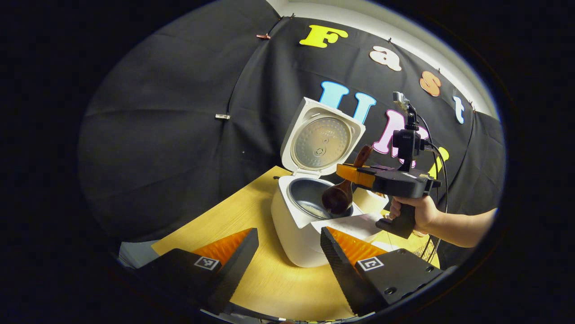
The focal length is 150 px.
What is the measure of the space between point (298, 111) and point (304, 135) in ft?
0.262

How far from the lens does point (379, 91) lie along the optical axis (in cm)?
60.6

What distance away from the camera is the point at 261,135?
829 mm

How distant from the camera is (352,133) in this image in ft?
1.382

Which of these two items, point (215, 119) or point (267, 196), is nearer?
point (267, 196)

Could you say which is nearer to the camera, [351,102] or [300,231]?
[300,231]

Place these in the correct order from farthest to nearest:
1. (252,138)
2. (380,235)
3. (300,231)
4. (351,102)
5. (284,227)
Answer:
(252,138) → (351,102) → (380,235) → (284,227) → (300,231)

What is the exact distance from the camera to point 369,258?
7.2 cm

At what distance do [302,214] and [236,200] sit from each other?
0.851 ft

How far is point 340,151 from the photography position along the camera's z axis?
18.00 inches

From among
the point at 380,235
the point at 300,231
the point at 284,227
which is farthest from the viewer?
the point at 380,235

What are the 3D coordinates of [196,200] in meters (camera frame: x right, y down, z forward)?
(-0.609, 0.260, 0.778)

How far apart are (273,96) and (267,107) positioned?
0.289 feet

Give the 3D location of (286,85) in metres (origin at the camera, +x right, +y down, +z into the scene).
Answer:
(-0.017, -0.525, 0.711)

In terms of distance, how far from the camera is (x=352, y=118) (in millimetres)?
389

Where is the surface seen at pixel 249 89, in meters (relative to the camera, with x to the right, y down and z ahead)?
(-0.244, -0.527, 0.745)

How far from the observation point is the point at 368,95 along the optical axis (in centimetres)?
63.7

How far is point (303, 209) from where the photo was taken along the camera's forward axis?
0.308 metres

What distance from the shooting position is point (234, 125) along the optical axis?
812 mm

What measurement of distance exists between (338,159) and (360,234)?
0.315 meters

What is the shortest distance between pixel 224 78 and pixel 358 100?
76.6 centimetres

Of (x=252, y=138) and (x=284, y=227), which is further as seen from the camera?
(x=252, y=138)

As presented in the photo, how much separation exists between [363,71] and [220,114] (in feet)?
2.953
